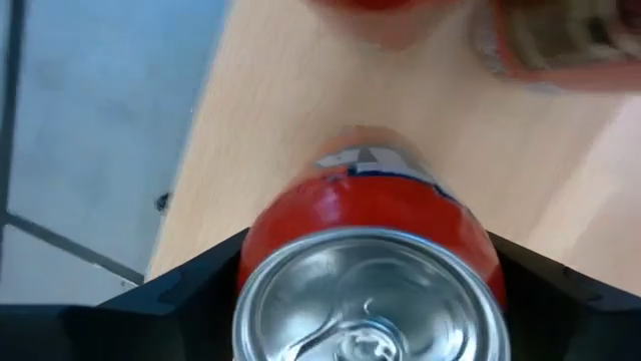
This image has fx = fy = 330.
- Along the gripper's pointing direction, would the red can at (393, 31) lie beyond a 0.19 meters advance?
(a) No
(b) Yes
- a
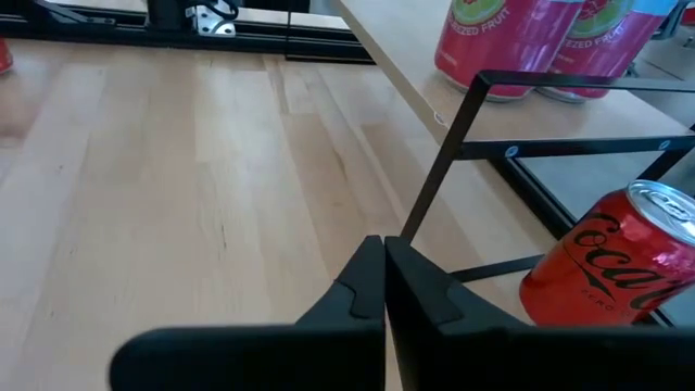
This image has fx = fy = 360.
- Along the gripper's pointing direction, would the red cola can at (616, 267) lie beyond a 0.06 meters advance?
(a) No
(b) Yes
- b
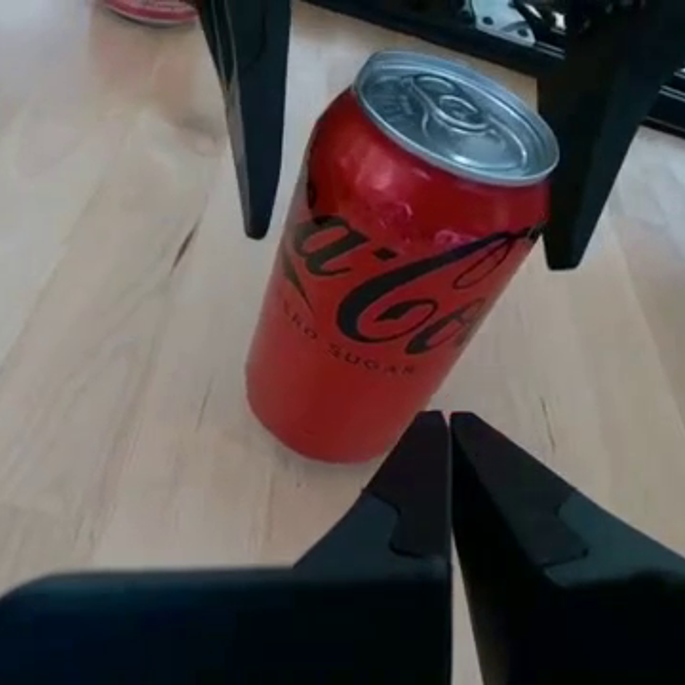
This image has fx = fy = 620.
- Along the gripper's pointing direction, would the red cola can at (419, 202) lie beyond a 0.02 meters advance?
(a) Yes
(b) No
- a
